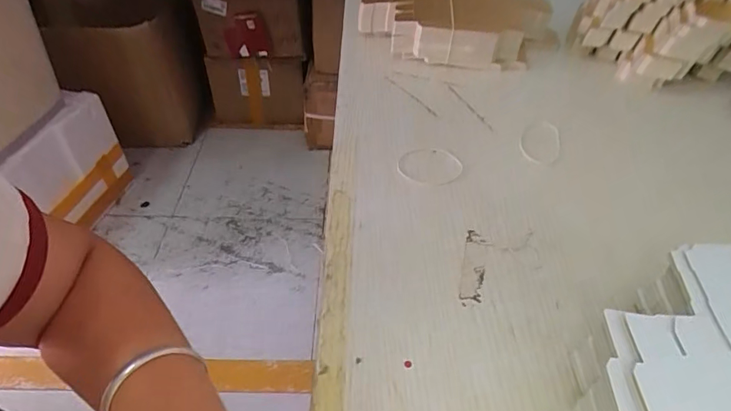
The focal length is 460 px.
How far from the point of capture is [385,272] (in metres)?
0.35

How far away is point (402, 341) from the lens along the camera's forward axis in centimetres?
30.8

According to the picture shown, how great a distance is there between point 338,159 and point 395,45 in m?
0.21

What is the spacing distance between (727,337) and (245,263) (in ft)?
3.77

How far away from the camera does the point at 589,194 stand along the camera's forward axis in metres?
0.40

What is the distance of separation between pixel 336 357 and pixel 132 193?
1.31 m

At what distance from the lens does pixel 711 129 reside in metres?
0.48

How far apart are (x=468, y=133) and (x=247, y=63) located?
1.24 meters

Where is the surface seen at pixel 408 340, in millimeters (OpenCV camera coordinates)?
(29, 90, 309)

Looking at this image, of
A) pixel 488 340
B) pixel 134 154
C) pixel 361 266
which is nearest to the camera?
pixel 488 340

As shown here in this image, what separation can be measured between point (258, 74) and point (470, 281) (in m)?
1.40

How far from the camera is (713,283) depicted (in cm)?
28.0

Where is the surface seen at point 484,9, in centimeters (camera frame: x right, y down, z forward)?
(15.7, -25.8, 61.2)

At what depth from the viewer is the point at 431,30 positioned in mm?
544

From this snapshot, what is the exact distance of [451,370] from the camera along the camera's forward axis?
297 millimetres

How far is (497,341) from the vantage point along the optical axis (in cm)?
31.5

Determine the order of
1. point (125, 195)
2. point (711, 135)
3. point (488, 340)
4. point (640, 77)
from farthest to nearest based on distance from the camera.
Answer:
point (125, 195) > point (640, 77) > point (711, 135) > point (488, 340)

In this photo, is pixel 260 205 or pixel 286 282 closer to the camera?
pixel 286 282

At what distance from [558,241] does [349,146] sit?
206 mm

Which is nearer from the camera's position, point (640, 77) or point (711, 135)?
point (711, 135)

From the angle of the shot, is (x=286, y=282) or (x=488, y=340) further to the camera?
(x=286, y=282)

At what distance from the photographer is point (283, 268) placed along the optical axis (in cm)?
124.7

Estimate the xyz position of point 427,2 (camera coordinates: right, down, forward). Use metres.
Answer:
(0.078, -0.258, 0.587)
